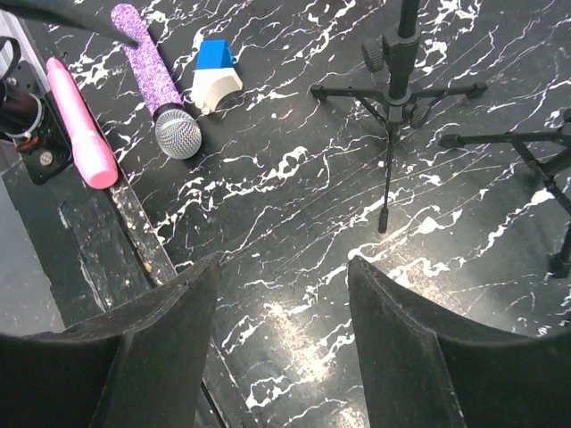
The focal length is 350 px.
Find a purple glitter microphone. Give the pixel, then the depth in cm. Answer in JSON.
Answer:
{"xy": [152, 76], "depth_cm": 41.5}

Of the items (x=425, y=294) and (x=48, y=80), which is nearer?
(x=425, y=294)

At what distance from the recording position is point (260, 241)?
15.18 inches

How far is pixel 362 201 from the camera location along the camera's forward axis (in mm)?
368

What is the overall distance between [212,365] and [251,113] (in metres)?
0.289

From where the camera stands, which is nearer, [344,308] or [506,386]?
[506,386]

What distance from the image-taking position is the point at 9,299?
44.7 centimetres

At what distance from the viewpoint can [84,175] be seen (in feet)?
1.389

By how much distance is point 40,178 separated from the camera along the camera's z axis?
1.538ft

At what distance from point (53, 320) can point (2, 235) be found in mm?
149

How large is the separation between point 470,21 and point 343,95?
16.2 cm

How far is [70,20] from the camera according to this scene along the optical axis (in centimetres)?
19.3

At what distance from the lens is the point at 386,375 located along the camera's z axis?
0.092 m

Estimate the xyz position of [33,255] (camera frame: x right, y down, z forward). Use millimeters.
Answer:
(-329, 49, 451)

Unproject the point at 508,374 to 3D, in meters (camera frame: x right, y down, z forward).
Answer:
(0.030, 0.021, 0.047)

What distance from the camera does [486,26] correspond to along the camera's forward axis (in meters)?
0.374

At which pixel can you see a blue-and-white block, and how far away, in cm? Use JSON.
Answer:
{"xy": [214, 78], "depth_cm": 40.1}

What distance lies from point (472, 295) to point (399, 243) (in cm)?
8.2
